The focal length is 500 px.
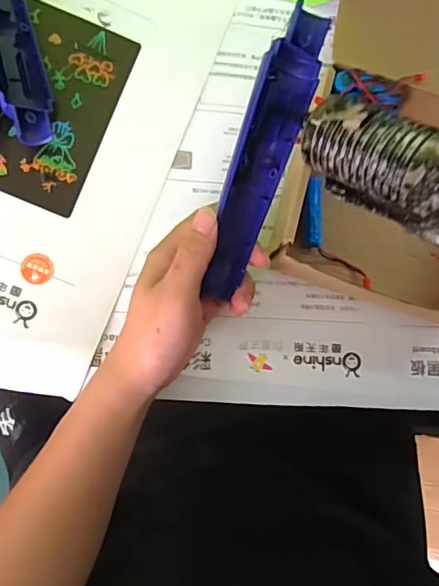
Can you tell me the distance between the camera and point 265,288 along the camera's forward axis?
15.05 inches

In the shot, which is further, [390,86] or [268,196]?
[390,86]

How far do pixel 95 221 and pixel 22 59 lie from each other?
0.418 feet

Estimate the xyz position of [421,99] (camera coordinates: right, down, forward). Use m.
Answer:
(0.143, -0.135, 0.378)

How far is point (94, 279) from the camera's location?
35.9 cm

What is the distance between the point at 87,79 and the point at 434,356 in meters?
0.338

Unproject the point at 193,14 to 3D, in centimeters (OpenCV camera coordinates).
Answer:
(-2.2, -21.3, 41.0)

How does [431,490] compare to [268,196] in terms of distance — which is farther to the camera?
[431,490]

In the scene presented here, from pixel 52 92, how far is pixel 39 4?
0.225 ft

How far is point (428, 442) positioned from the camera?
1.010 metres

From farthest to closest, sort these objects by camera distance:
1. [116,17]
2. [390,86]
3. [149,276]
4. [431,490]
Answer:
[431,490], [116,17], [390,86], [149,276]

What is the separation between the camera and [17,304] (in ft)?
1.141

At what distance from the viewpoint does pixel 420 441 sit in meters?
1.020

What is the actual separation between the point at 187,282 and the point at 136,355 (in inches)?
2.13

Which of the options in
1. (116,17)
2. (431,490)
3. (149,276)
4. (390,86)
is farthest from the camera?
(431,490)

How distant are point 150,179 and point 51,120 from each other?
0.084 m

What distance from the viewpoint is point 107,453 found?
30.6 centimetres

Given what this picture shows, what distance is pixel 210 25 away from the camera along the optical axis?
41.0cm

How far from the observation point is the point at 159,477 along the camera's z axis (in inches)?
15.52

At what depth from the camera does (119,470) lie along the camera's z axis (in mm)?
323

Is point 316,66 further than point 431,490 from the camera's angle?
No

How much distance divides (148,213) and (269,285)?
0.347 feet

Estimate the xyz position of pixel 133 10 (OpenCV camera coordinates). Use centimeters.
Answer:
(-6.7, -21.3, 40.2)
